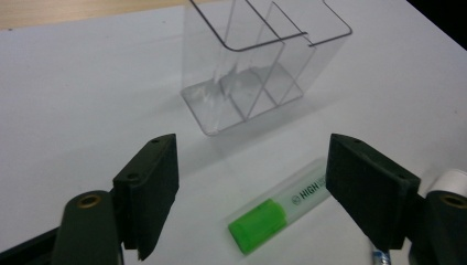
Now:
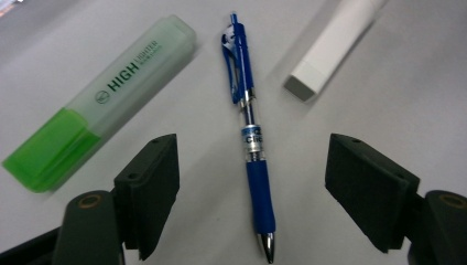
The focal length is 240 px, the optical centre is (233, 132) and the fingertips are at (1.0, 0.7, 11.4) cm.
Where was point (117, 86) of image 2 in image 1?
[305, 196]
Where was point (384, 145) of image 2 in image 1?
out of view
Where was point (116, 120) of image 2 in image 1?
[298, 217]
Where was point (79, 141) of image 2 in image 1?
[280, 225]
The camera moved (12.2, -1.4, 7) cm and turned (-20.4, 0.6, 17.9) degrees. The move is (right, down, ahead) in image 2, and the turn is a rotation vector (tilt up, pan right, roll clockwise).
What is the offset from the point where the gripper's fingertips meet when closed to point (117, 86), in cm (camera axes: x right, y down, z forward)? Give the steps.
Same point in image 1: (305, 196)
Lens distortion: small
Corrected for the turn = (305, 196) rotated by (20.4, -0.6, -17.9) degrees = (304, 86)
Shift in x = 304 - 117 = 187 px
Pixels from centre = 304 - 233 = 71 px
Depth = (focal length × move right - pixels from centre × move ahead) / shift = (240 × 12.2 - 71 × 7) / 187 = (2928 - 497) / 187 = 2431 / 187 = 13.0 cm
Right of the camera = (x - centre x) × depth / focal length = (117 - 233) × 13.0 / 240 = -6.3 cm
Down from the camera = (y - centre y) × depth / focal length = (86 - 132) × 13.0 / 240 = -2.5 cm
From the fingertips = (right, down, depth) - fingertips = (-6.3, -2.5, 13.0) - (1.0, 0.7, 11.4) = (-7.3, -3.2, 1.6) cm
Between the fingers? no
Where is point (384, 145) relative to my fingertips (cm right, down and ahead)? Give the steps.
Same point in image 1: out of view, so can't triangulate
Depth by eye ≈ 15.4 cm
Right of the camera = (x - centre x) × depth / focal length = (384 - 233) × 15.4 / 240 = 9.7 cm
Down from the camera = (y - centre y) × depth / focal length = (145 - 132) × 15.4 / 240 = 0.8 cm
From the fingertips = (right, down, depth) - fingertips = (9.7, 0.8, 15.4) - (1.0, 0.7, 11.4) = (8.7, 0.1, 4.0) cm
Between the fingers? no
